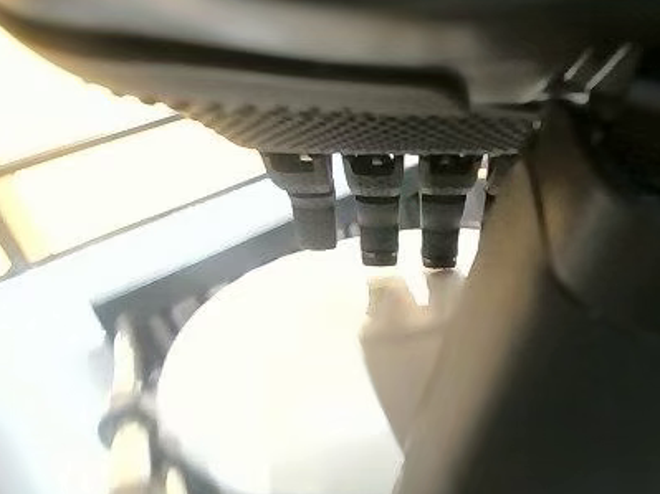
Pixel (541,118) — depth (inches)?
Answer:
2.3
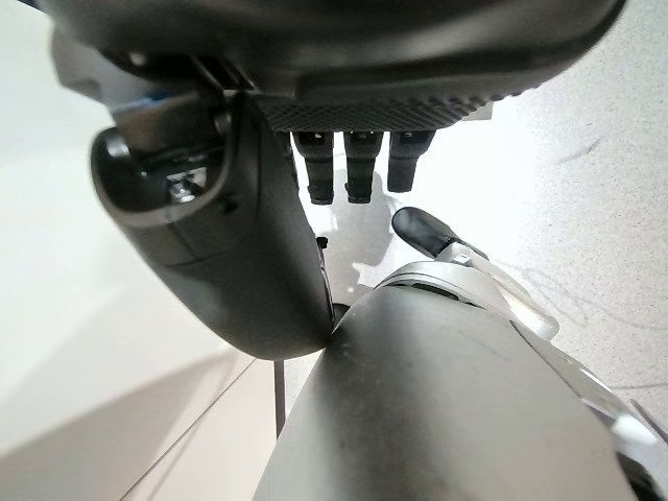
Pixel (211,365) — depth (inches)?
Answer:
18.5
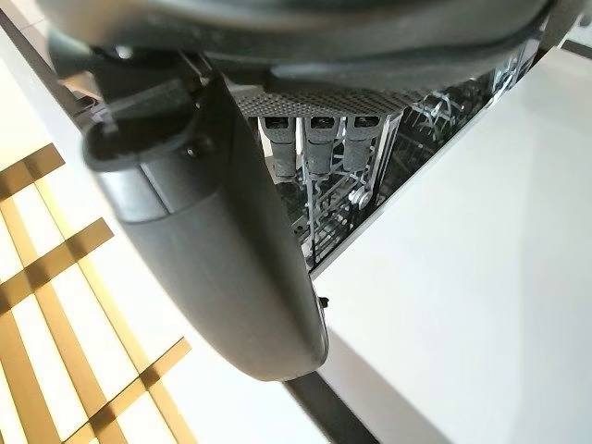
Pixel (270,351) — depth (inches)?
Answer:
3.2
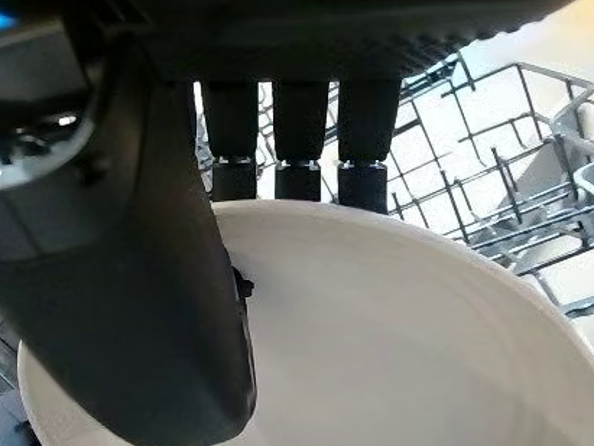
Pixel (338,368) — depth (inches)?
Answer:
5.8
